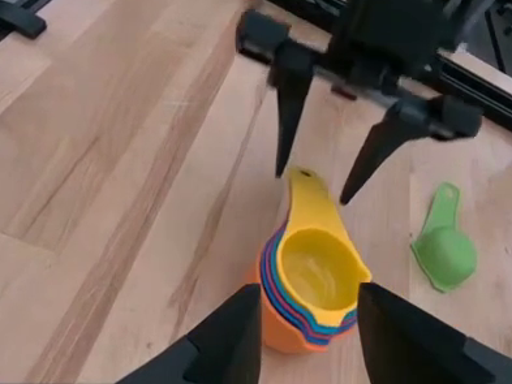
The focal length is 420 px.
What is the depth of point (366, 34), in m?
0.253
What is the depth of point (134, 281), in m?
0.288
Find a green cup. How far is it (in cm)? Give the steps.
Location: (443, 246)
Endpoints: (411, 247), (461, 232)
Apparent span = √((461 - 411)² + (247 - 232)²) = 52 px
Real span ≈ 4.8 cm
Depth = focal length × real span / apparent span = 420 × 4.8 / 52 = 38.8 cm
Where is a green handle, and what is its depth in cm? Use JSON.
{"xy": [446, 197], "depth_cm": 46.9}
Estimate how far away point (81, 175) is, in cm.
31.6
